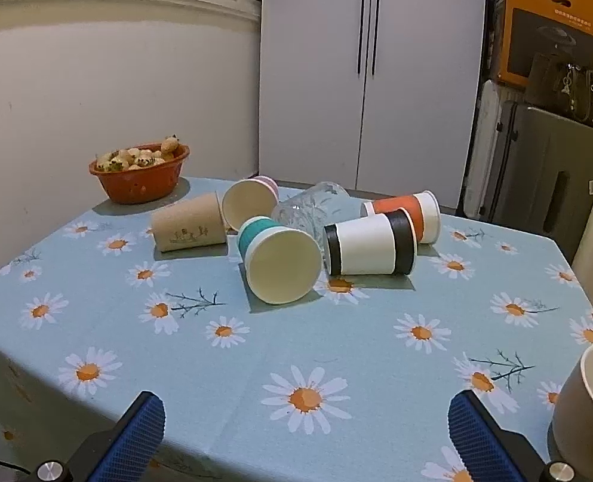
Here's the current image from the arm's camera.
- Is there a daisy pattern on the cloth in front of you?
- Yes, the cloth is printed with daisies.
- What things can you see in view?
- Cups, a filled bowl, a floral tablecloth, a cabinet
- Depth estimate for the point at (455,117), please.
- 1.477 m
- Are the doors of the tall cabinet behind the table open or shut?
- The cabinet doors are shut.
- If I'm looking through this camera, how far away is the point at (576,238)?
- 1.019 m
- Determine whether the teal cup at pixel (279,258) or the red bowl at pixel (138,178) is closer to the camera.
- The teal cup
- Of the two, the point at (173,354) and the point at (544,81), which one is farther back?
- The point at (544,81)
